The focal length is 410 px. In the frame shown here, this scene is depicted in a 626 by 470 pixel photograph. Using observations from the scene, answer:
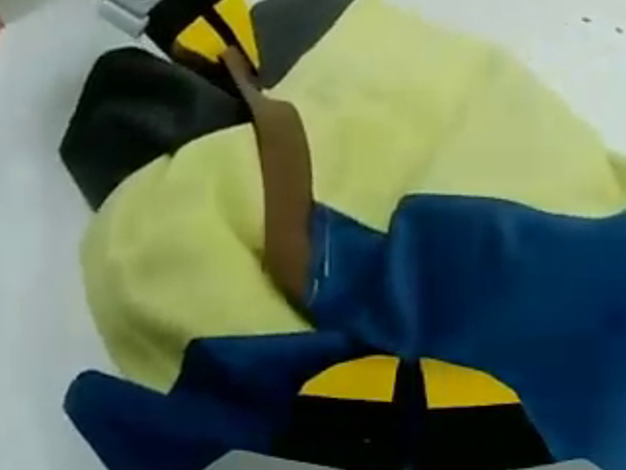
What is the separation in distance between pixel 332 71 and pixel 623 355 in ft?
0.668

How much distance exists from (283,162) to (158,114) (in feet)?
0.240

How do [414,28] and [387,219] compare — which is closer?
[387,219]

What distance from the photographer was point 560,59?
242 mm

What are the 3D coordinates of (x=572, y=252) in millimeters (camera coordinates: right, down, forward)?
(81, 8, 112)

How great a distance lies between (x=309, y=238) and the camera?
156 mm

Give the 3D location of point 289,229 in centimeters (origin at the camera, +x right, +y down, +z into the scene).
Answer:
(-0.9, -0.2, 15.8)

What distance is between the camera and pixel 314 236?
0.156m

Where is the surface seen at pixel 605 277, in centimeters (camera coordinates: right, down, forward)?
(8.8, 1.7, 10.4)

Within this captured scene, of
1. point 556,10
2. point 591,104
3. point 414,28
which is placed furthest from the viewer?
point 556,10

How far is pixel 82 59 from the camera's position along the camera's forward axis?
0.304 metres

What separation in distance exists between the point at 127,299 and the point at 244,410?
62mm

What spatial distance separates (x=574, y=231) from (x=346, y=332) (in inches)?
3.20

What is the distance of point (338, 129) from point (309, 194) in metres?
0.047

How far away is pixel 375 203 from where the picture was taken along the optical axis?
170 millimetres

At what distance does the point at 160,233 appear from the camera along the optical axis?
153 millimetres

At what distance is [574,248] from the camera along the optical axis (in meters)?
0.112

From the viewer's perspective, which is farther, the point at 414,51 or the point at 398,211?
the point at 414,51

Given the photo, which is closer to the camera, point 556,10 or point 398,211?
point 398,211

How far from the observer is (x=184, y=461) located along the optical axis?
0.112m

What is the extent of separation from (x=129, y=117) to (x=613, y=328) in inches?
8.68

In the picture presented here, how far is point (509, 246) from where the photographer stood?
120mm

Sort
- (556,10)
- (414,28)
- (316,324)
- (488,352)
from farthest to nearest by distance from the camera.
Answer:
(556,10) → (414,28) → (316,324) → (488,352)
